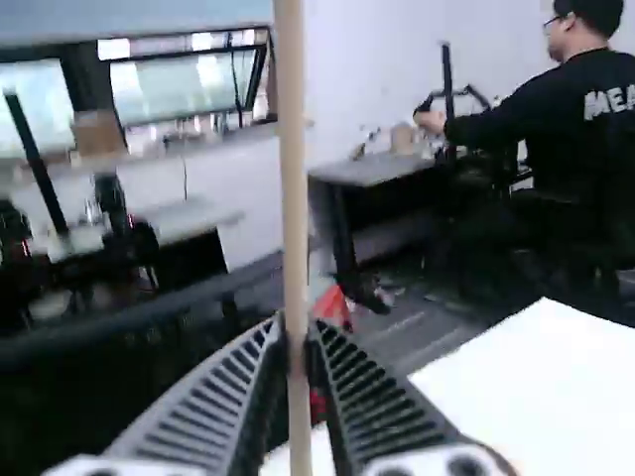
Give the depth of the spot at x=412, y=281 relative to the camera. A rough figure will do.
~8 ft.

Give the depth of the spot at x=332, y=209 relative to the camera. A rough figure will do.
~8 ft.

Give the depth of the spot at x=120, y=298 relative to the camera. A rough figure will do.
~4 ft.

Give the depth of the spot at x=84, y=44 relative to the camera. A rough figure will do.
~6 ft.

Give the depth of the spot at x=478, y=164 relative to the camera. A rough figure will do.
~7 ft.

